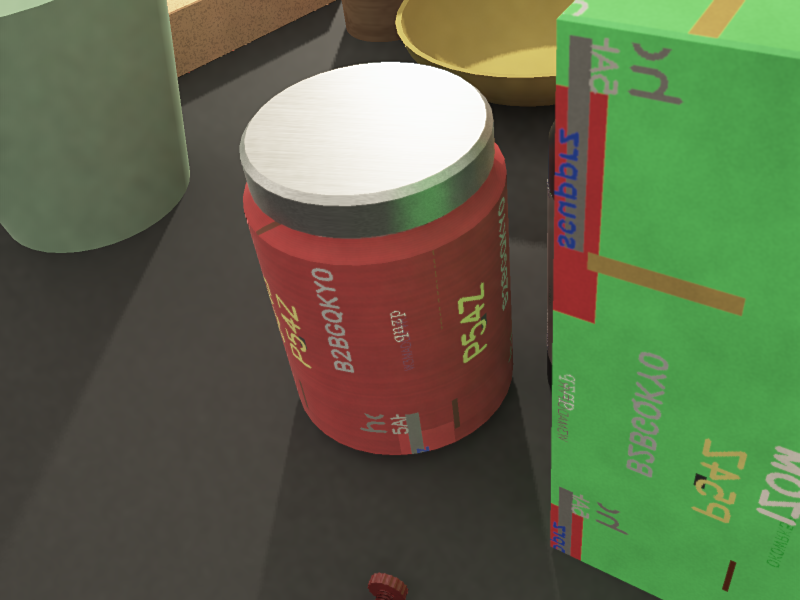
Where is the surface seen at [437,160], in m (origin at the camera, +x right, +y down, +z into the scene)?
(0.010, -0.038, 0.232)

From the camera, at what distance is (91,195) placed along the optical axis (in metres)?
0.39

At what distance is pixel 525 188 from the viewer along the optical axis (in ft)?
1.33

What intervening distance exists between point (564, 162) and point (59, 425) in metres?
0.24

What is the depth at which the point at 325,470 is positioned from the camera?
300 millimetres

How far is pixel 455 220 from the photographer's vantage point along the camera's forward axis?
0.24 meters

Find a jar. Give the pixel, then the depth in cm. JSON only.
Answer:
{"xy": [385, 251], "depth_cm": 23.4}

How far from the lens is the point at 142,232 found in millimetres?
415

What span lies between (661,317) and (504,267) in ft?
0.31

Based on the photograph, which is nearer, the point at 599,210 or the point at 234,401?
the point at 599,210

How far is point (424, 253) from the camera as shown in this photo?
23.6cm

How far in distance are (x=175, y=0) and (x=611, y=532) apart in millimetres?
418

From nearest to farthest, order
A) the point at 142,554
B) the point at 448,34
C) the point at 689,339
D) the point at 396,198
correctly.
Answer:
the point at 689,339
the point at 396,198
the point at 142,554
the point at 448,34

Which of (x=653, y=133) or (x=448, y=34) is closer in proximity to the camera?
(x=653, y=133)

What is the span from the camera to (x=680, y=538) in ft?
0.74

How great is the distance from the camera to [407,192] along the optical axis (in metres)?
0.23

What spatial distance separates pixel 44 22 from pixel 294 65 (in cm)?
21.7

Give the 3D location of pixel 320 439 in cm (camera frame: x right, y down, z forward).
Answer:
(-2.9, 5.1, 31.0)
